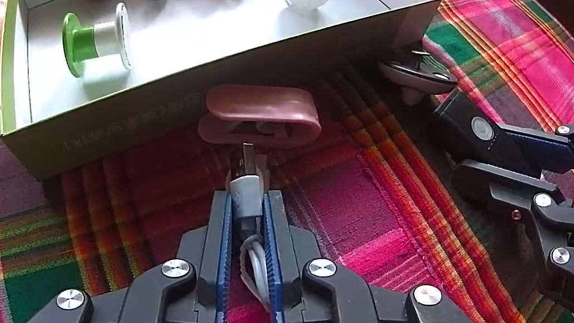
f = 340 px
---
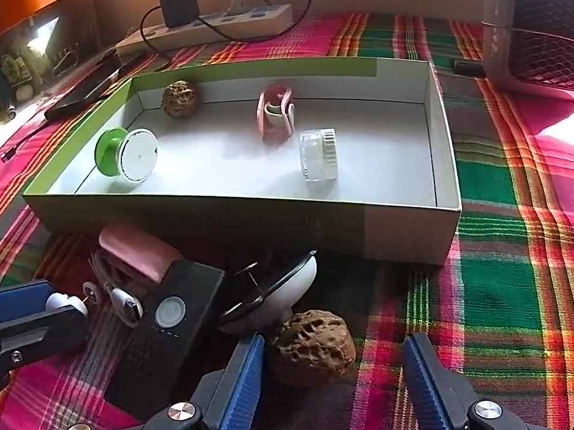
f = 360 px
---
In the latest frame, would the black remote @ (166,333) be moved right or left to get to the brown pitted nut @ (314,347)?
right
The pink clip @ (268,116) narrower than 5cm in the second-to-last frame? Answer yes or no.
yes
